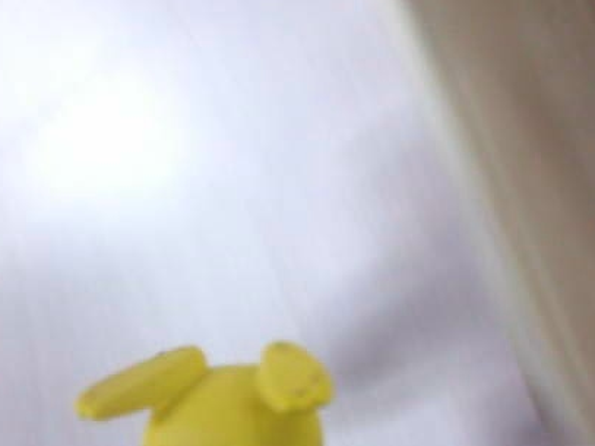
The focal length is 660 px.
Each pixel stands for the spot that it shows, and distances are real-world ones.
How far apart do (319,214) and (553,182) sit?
0.052 metres

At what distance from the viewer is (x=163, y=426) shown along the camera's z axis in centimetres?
8.4

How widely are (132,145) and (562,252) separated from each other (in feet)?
0.367

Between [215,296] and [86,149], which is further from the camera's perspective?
[86,149]

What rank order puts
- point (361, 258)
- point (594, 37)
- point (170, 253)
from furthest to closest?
point (170, 253), point (361, 258), point (594, 37)

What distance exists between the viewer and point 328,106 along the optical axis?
0.511ft

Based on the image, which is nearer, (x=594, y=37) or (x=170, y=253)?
(x=594, y=37)

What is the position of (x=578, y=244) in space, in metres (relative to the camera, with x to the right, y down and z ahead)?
(0.056, 0.004, 0.129)

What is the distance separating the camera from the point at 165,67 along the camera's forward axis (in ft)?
0.580

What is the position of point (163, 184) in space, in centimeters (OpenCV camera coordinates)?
(-3.5, -1.0, 17.5)

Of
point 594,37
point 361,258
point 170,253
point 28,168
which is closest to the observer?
point 594,37

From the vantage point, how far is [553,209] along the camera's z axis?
0.132 metres

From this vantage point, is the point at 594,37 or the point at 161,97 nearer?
the point at 594,37

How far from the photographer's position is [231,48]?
0.552 ft

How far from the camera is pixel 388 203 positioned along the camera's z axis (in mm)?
148

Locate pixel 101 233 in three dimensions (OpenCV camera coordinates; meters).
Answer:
(-0.052, 0.003, 0.183)

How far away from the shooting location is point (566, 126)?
0.130 metres

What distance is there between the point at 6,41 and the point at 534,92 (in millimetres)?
154

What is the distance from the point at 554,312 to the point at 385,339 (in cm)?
3.6

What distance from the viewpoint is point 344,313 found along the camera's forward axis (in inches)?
5.93

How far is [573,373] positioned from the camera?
129 millimetres

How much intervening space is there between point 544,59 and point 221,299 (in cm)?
9.2

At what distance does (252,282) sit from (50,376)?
0.221 feet
